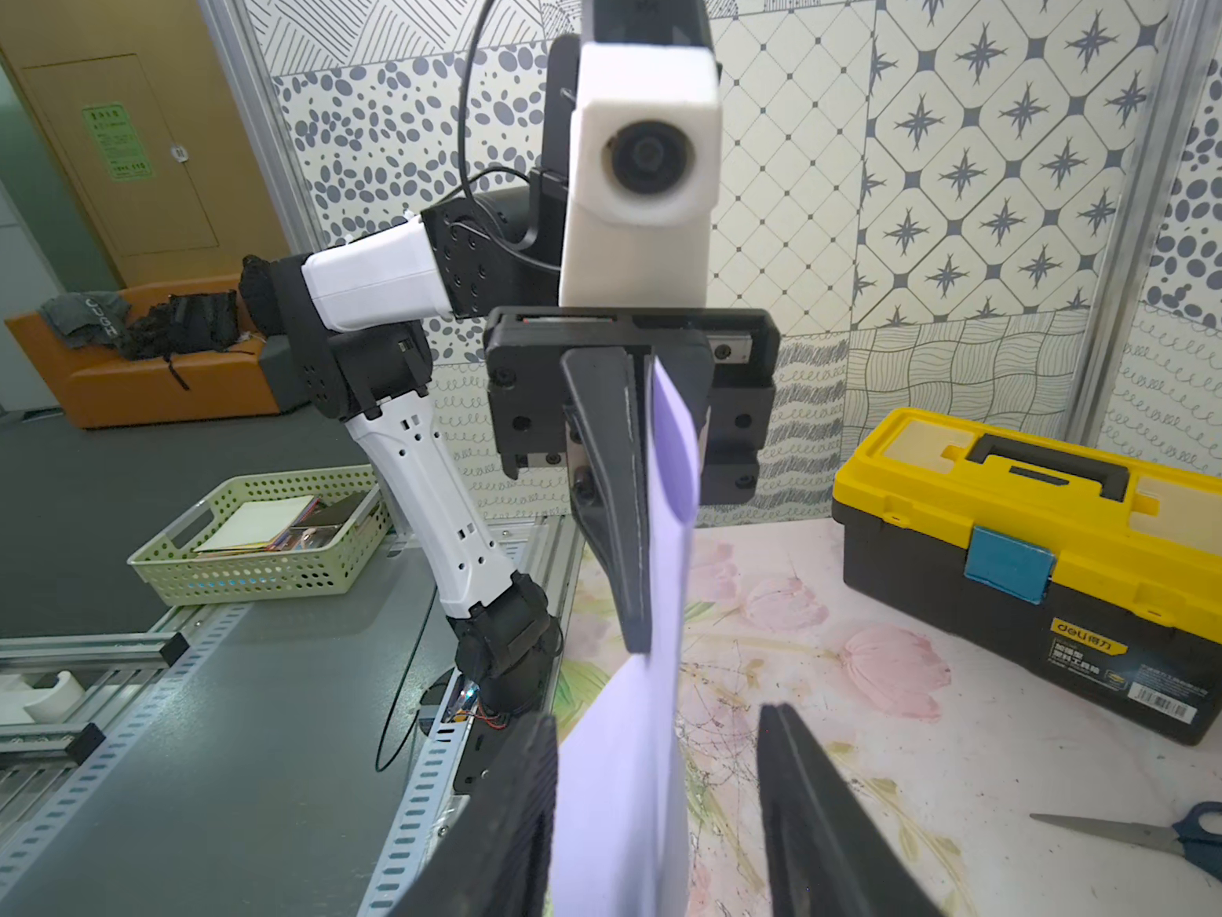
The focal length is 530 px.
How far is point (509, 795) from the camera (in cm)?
7.2
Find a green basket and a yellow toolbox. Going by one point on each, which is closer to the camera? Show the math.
Green basket: pixel (275, 575), depth ≈ 73.3 cm
Yellow toolbox: pixel (1111, 568), depth ≈ 44.7 cm
Depths: 44.7 < 73.3
Answer: yellow toolbox
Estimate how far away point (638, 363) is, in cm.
16.5
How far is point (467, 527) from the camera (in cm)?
49.1
